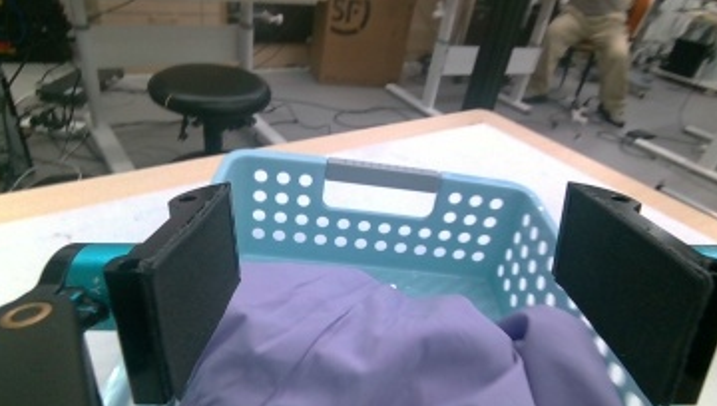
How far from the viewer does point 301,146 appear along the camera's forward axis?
50.2 centimetres

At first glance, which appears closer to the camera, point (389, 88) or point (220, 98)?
point (220, 98)

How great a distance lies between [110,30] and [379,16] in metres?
1.453

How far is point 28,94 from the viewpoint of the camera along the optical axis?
1.906 m

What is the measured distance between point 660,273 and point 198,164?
0.430 m

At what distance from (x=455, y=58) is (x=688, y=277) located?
234.3 centimetres

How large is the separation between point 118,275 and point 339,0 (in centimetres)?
255.3

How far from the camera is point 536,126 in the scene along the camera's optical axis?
250.1 cm

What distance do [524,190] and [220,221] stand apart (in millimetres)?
255

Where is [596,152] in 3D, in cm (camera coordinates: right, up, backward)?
(128.5, 27.4, -232.3)

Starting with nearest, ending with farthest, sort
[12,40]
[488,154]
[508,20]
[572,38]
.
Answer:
1. [488,154]
2. [508,20]
3. [12,40]
4. [572,38]

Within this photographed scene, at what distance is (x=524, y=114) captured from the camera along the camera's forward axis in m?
2.656

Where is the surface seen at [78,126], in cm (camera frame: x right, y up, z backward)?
(-108.2, 29.6, -166.2)

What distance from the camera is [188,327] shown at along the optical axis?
79 mm

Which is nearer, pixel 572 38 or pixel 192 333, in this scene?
pixel 192 333

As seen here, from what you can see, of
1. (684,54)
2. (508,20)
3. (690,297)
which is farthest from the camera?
(684,54)

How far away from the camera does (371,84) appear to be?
2687 millimetres

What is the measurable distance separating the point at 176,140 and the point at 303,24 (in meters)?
1.270

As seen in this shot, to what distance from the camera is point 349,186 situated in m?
0.434

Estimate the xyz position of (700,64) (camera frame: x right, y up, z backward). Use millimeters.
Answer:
(3000, 1215, -3765)

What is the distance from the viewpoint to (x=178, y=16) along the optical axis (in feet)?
6.766

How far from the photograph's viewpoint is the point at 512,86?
9.272ft

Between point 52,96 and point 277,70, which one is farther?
point 277,70
